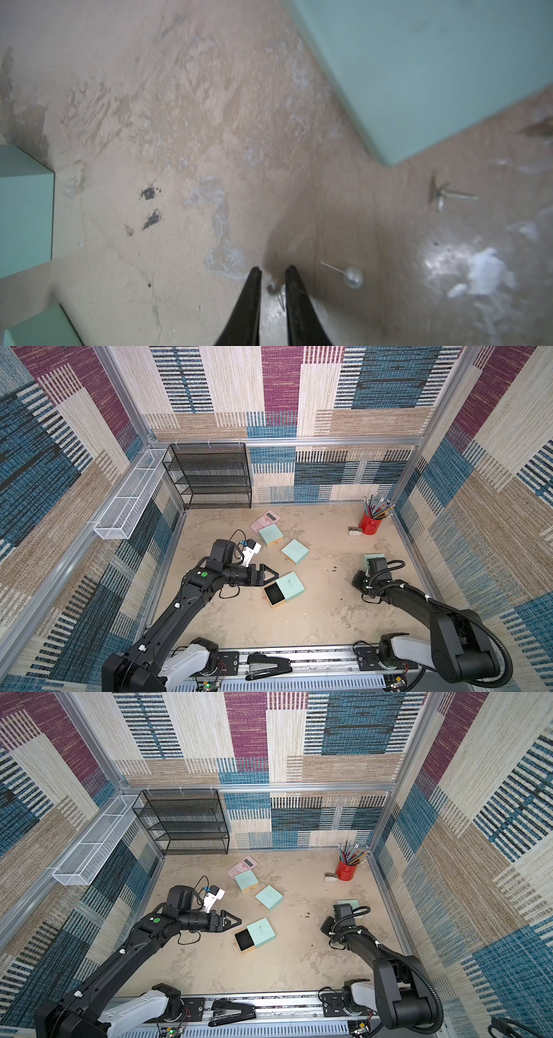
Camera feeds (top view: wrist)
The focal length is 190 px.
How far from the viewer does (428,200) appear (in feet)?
0.250

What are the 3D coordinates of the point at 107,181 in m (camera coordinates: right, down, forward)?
(-0.135, 0.008, 0.158)

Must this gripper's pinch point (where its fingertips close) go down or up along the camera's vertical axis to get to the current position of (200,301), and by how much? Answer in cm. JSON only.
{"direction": "down", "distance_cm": 2.9}

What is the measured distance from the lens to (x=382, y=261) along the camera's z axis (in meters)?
0.084

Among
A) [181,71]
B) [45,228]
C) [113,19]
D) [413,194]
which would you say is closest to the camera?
[413,194]

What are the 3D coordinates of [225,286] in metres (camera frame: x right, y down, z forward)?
(-0.029, 0.065, 0.118)

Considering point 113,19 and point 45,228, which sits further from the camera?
point 45,228

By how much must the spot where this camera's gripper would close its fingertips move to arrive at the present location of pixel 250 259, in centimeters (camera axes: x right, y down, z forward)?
(-1.3, -0.4, 1.5)

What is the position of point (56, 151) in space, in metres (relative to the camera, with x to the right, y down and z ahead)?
(-0.210, -0.018, 0.187)

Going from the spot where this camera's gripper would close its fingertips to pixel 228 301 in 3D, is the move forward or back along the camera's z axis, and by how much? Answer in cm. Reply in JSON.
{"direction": "forward", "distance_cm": 2.3}

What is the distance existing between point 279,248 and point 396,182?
0.062m

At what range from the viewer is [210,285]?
122mm

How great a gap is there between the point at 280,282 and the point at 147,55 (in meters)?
0.158

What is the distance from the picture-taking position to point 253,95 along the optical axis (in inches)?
3.98

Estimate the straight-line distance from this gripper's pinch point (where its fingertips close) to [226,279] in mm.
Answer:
38

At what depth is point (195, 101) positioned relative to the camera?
0.384 feet

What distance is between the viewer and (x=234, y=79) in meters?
0.105

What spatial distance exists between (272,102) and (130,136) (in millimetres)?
114

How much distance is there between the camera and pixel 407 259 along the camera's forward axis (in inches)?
3.17

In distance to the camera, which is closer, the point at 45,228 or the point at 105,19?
the point at 105,19

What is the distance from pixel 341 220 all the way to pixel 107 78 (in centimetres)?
19.1

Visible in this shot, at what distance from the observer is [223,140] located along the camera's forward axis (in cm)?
11.1

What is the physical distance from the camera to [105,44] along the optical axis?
0.482ft

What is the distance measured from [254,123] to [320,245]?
6.6 cm

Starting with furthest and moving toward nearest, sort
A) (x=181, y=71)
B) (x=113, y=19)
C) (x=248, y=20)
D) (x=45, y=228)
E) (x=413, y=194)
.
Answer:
(x=45, y=228), (x=113, y=19), (x=181, y=71), (x=248, y=20), (x=413, y=194)

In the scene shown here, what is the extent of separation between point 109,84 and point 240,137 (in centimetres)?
12.4

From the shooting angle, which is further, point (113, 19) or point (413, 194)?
point (113, 19)
